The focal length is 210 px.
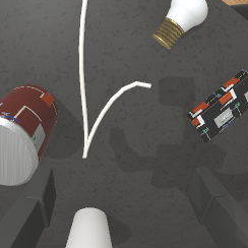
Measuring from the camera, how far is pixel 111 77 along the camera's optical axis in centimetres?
25.0

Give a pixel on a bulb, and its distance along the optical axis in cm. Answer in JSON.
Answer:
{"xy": [181, 17], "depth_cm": 19.4}

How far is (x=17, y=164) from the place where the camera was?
16.1 centimetres

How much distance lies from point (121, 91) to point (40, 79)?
10.1 centimetres

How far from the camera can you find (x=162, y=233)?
0.393 m

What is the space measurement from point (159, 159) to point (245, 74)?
0.175 m

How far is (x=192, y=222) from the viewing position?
388mm

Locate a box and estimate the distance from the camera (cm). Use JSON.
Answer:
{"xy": [225, 106], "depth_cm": 25.8}

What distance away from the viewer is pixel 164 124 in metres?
0.284

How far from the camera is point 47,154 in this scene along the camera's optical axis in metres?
0.286

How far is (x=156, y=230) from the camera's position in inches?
15.17

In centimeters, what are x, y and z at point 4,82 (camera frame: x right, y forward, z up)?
(-15.1, 23.5, 5.4)

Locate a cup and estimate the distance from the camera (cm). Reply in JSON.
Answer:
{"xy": [88, 246], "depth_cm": 25.7}

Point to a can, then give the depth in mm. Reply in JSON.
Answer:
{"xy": [12, 135], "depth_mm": 150}

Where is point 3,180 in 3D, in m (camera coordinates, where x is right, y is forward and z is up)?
(-0.111, 0.167, -0.053)

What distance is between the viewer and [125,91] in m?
0.259
